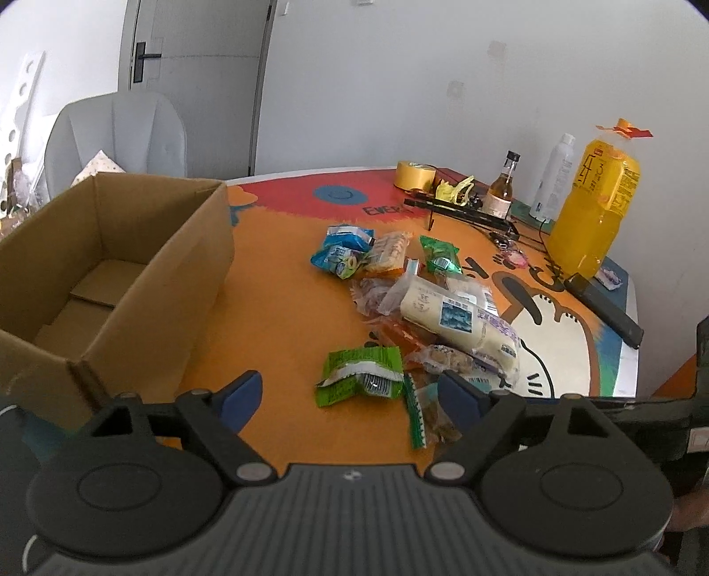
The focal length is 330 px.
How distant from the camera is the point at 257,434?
0.640 ft

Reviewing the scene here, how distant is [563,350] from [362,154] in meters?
1.168

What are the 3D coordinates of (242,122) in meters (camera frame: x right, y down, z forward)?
(-0.683, -1.091, 1.776)

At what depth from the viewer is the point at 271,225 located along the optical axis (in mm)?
421

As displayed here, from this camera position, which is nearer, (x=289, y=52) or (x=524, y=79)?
(x=524, y=79)

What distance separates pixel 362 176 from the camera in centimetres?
66.9

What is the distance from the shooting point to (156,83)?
126.7 centimetres

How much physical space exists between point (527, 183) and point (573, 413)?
926 mm

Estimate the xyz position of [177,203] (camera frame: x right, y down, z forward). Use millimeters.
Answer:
(-156, -84, 259)

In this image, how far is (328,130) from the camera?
138.4cm

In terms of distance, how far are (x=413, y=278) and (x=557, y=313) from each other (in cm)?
24.2

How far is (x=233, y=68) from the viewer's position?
4.938 ft

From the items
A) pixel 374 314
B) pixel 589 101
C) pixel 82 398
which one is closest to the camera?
pixel 82 398

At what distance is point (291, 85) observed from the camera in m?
1.481

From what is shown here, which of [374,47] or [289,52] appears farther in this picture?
[289,52]

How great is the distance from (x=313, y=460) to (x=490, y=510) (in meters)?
0.164

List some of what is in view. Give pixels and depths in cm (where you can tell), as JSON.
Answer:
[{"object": "pale grey padded chair", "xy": [120, 133], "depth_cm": 74.6}, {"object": "light grey door", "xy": [195, 53], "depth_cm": 130.3}, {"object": "dotted cushion", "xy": [100, 166]}, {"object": "dark lever handle", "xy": [142, 56], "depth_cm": 111.1}]

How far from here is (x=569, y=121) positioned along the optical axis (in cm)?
64.5
